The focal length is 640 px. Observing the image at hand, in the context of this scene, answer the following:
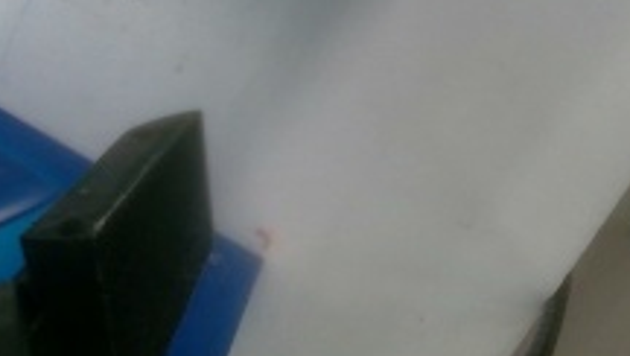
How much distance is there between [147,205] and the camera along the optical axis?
87mm

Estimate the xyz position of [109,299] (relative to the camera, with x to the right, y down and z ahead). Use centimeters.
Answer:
(-2.4, 1.4, 7.8)

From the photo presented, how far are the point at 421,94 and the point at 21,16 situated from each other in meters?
0.192

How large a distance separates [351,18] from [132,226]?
228 mm

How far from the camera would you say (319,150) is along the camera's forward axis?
0.310 metres

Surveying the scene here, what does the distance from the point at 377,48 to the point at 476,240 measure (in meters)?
0.109

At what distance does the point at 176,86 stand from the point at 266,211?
0.075m

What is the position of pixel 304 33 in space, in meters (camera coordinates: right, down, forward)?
(-0.005, -0.068, 0.296)

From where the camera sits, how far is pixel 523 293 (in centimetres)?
32.4

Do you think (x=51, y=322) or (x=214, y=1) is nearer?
(x=51, y=322)

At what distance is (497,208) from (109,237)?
0.262 meters

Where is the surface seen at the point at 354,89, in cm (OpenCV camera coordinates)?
(1.9, -4.3, 30.1)

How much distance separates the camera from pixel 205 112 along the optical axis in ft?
1.013

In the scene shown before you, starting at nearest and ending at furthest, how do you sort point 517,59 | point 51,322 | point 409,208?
1. point 51,322
2. point 517,59
3. point 409,208

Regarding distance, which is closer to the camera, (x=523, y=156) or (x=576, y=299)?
(x=523, y=156)

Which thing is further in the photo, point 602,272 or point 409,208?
point 602,272

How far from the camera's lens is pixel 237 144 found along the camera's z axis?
312 mm

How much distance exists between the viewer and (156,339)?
0.299 ft

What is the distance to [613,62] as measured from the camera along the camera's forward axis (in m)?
0.290

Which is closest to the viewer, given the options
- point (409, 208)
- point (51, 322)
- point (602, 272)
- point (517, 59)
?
point (51, 322)

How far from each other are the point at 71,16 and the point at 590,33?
245 millimetres

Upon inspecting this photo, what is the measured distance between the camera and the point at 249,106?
0.307 metres

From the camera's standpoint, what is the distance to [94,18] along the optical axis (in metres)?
0.301
